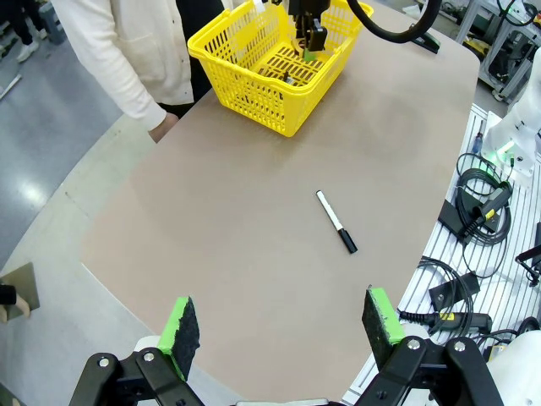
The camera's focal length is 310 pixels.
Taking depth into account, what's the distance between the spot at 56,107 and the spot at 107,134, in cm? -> They're about 70.9 cm apart.
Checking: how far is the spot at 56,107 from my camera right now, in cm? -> Maybe 188.7 cm.
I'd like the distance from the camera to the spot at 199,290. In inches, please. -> Around 20.7 in.
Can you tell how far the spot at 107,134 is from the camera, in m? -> Looks like 1.736 m.
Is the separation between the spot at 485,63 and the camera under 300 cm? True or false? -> True
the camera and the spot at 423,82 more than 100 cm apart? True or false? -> False
